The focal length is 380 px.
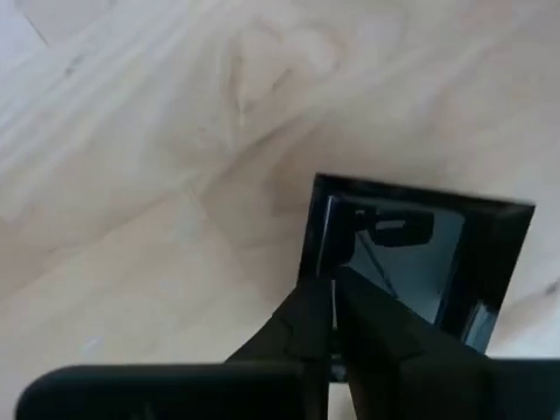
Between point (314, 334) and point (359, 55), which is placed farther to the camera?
point (359, 55)

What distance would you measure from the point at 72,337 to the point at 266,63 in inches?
4.06

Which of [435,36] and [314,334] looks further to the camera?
[435,36]

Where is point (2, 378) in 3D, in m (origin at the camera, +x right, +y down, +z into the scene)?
(-0.089, 0.055, 0.124)

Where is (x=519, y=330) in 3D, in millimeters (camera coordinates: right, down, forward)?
(87, 44, 132)

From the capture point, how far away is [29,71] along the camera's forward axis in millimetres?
99

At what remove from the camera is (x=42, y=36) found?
3.81 inches

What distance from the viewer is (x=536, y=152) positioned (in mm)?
114

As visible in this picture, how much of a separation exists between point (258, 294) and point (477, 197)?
75 millimetres

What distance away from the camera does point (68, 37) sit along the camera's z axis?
0.097m

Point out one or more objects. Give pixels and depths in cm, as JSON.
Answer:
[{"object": "small square plate", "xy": [418, 251], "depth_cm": 11.6}]

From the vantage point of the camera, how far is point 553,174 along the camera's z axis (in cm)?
11.7

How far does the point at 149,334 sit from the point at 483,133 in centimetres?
12.2

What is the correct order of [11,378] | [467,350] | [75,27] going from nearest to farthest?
[467,350]
[75,27]
[11,378]

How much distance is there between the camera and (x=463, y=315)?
0.123m

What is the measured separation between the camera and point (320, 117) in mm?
107

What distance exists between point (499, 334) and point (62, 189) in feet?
0.497

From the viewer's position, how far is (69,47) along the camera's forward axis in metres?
0.098
